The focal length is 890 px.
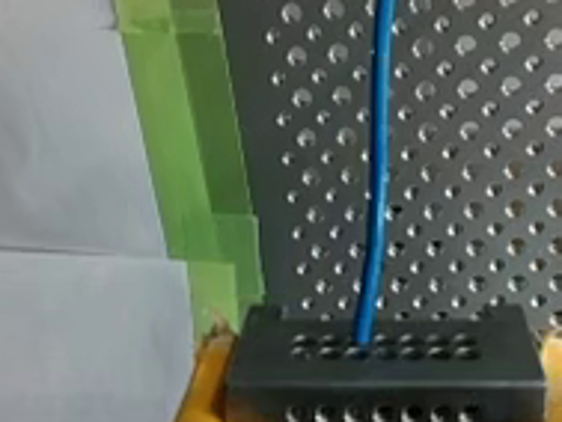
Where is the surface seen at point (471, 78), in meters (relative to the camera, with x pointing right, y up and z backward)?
(0.088, 0.061, -0.410)

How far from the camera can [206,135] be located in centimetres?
45.3

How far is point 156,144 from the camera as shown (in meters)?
0.461

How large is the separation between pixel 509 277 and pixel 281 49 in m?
0.159

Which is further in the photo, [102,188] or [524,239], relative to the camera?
[102,188]

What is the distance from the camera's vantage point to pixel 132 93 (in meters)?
0.455

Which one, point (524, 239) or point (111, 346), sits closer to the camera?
point (524, 239)

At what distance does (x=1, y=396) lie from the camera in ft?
1.833

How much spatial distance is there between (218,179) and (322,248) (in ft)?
0.208

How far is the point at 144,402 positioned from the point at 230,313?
8.6 cm

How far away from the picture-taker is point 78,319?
517mm

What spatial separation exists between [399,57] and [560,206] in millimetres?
106

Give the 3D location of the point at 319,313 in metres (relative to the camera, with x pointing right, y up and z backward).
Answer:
(0.021, -0.055, -0.475)

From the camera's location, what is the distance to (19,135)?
481 millimetres

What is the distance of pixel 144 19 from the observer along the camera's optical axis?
440 millimetres

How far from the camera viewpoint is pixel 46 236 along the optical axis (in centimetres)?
50.0

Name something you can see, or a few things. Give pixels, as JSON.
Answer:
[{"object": "thin blue cable", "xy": [376, 164]}]

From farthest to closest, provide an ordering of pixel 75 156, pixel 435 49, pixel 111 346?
pixel 111 346 > pixel 75 156 > pixel 435 49
